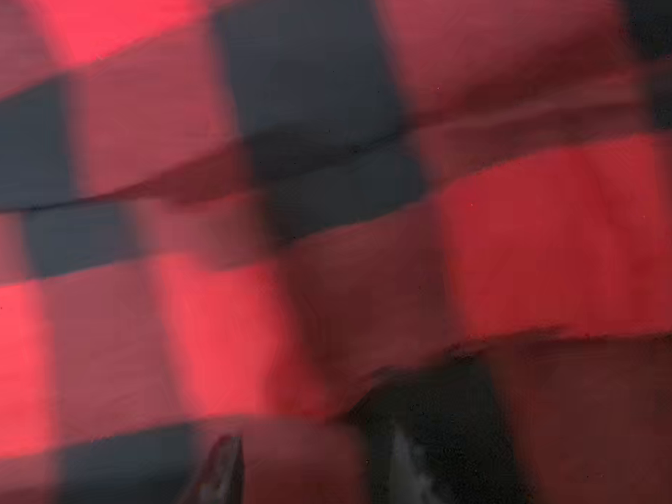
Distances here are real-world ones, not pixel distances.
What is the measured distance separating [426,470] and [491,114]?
0.06 meters

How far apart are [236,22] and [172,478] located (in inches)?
3.70

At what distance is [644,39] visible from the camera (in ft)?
0.30

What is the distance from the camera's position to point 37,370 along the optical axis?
120 mm

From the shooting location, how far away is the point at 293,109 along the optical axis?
10.7 cm

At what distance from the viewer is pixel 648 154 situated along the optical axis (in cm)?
8.7

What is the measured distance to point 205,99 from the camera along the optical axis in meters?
0.11

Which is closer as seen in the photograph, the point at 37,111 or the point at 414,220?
the point at 414,220

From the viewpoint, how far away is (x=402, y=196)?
10.1 cm

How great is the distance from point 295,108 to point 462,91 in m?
0.04

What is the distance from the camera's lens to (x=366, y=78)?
10.3 centimetres

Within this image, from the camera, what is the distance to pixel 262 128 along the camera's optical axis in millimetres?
109

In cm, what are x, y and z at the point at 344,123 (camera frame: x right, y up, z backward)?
(0.2, 2.6, -10.5)

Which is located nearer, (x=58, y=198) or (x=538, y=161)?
(x=538, y=161)

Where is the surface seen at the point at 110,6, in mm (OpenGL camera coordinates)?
(-54, 55, -110)

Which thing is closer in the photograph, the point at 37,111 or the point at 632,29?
the point at 632,29

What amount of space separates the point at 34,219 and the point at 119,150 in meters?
0.03

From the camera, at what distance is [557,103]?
9.5 centimetres

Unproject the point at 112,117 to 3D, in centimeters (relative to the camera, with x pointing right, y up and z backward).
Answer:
(-5.4, 3.1, -11.5)

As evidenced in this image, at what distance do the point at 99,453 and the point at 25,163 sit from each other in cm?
6.8
